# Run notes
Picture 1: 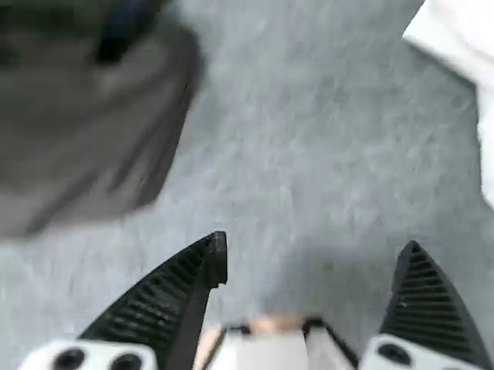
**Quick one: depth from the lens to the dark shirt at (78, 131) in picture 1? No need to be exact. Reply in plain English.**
16cm.

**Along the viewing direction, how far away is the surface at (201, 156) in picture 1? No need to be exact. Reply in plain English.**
20cm or so.

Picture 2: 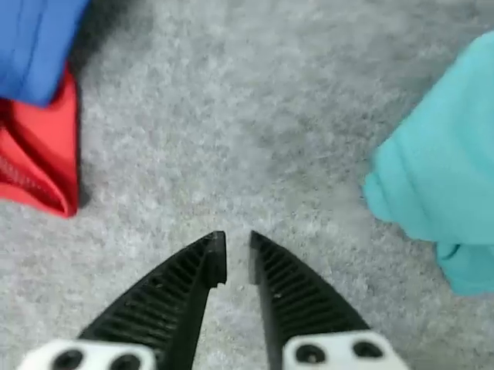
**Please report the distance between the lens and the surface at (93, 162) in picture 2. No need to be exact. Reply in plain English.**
That's 16cm.

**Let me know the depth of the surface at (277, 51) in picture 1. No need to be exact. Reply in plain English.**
Roughly 18cm from the viewpoint.

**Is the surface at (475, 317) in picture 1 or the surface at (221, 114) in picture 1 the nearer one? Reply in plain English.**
Looks like the surface at (221, 114) in picture 1.

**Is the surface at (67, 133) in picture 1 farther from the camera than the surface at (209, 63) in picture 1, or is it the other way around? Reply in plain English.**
I think the surface at (209, 63) in picture 1.

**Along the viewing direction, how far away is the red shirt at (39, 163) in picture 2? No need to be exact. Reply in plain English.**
It's 15cm away.

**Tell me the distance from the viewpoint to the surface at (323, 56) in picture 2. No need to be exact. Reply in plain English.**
14cm from the camera.

